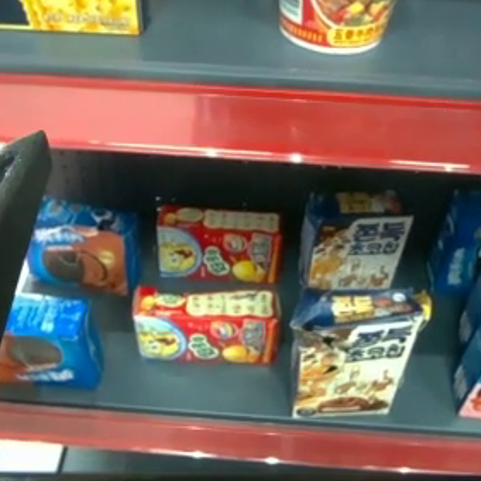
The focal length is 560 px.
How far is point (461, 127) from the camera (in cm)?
31.4
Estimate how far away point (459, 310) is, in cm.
70.3
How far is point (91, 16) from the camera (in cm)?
34.7
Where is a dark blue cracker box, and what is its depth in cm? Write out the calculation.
Pixel: (81, 254)
Endpoints: (80, 285), (92, 208)
Apparent span = √((92 - 80)² + (285 - 208)²) = 78 px
True span ≈ 10.1 cm
Distance from the camera = focal length × true span / apparent span = 560 × 10.1 / 78 = 72.5 cm
